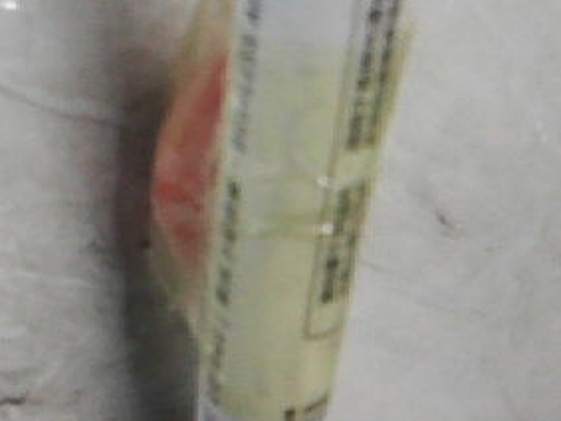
Seen from the camera, of the surface at x=207, y=6 and the surface at x=322, y=18 the further one is the surface at x=207, y=6.
The camera is separated from the surface at x=246, y=108 by 8.2 cm.
The surface at x=371, y=312 sits 13.8 cm from the camera.
The vector from the surface at x=72, y=229 to the surface at x=40, y=78 has a length of 1.7 cm.
From the camera's viewpoint, the closer of the surface at x=72, y=229 and the surface at x=312, y=187 is the surface at x=312, y=187.
From where the picture was taken, the surface at x=40, y=78 is about 10.0 cm away.
